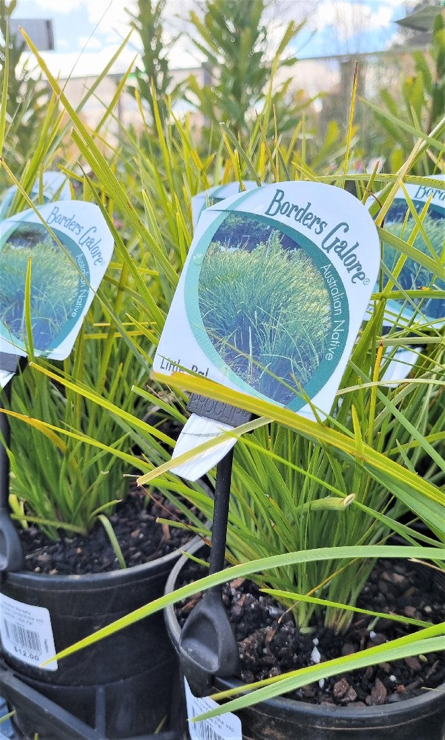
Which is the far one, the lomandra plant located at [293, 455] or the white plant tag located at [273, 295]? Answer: the lomandra plant
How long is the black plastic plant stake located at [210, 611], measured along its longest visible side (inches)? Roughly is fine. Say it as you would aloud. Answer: six inches
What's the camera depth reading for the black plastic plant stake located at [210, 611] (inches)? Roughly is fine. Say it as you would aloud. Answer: fifteen inches
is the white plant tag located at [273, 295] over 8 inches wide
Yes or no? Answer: no
